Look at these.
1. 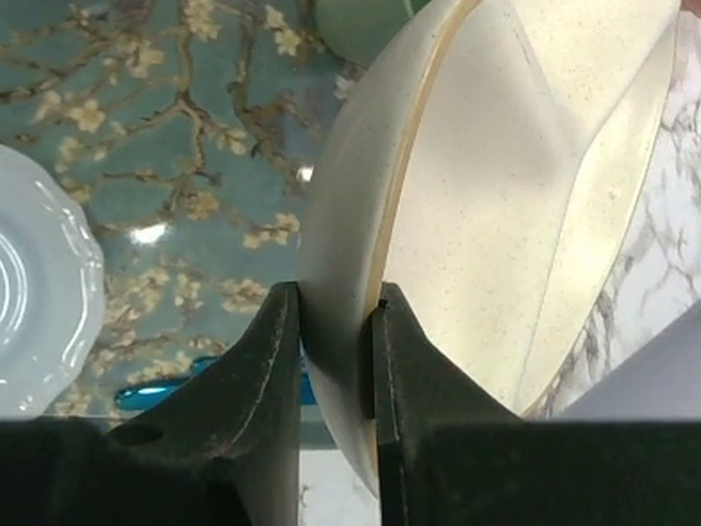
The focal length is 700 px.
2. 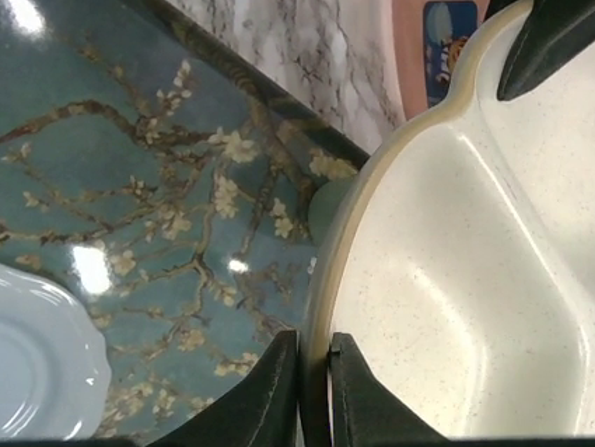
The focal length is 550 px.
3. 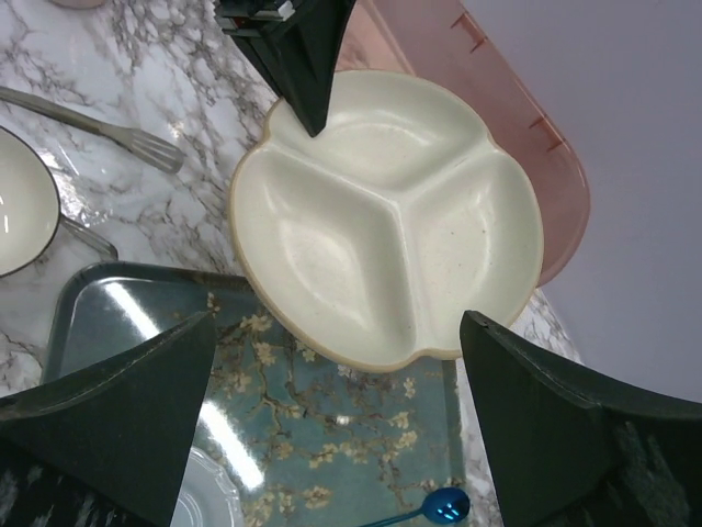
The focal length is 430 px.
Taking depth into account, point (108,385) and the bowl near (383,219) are 21.6 centimeters apart.
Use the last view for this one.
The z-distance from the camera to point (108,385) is 8.5 centimeters.
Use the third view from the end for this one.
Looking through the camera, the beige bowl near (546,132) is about 18.9 centimeters away.
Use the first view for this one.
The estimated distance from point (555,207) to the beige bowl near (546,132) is 2.5 centimeters.
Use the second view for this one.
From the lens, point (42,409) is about 32.2 centimeters away.
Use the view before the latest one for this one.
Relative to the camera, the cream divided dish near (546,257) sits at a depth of 19.5 centimeters.
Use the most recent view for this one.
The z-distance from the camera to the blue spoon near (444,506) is 49.2 centimeters.
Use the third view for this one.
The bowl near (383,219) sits 28.3 centimeters from the camera.
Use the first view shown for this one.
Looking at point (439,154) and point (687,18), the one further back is point (687,18).
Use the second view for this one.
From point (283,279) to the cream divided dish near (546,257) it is 23.8 centimeters.
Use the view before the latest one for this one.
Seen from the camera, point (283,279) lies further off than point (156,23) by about 8.1 centimeters.
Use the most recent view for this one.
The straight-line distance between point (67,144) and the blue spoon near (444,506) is 56.6 centimeters.
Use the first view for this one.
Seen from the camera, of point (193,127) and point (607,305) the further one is point (607,305).
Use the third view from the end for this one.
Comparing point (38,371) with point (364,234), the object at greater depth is point (38,371).
